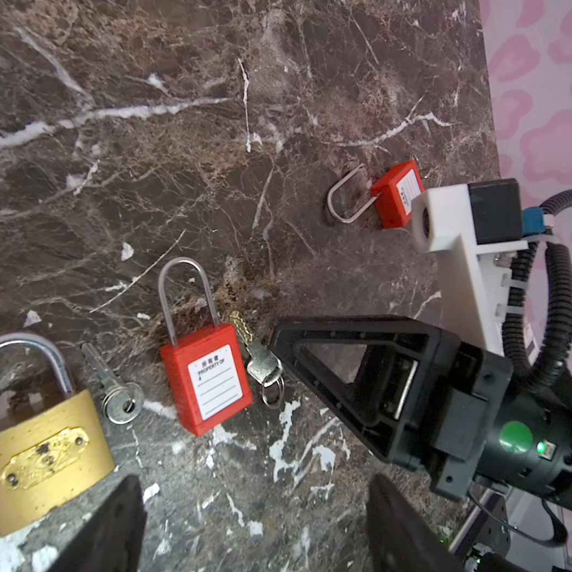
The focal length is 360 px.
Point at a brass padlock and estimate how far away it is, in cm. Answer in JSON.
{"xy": [36, 462], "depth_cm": 15.0}
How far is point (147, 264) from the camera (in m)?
0.20
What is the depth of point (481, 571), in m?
0.38
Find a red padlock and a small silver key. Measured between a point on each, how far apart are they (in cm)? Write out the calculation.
Red padlock: at (203, 356), depth ≈ 19.3 cm
Small silver key: at (123, 394), depth ≈ 18.6 cm
Difference across the image ≈ 4.3 cm
Depth difference = 19.3 − 18.6 = 0.7 cm
Distance = √(difference across the image² + depth difference²) = √(4.3² + 0.7²) = 4.4 cm
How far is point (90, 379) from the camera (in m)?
0.18
